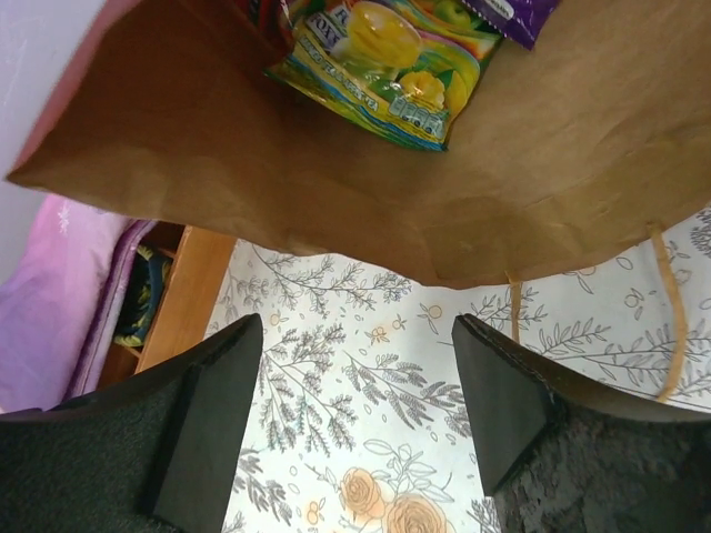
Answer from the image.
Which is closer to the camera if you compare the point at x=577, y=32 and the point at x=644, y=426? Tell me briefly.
The point at x=644, y=426 sits closer.
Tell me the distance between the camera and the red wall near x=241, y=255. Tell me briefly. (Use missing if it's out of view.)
missing
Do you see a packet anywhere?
Yes.
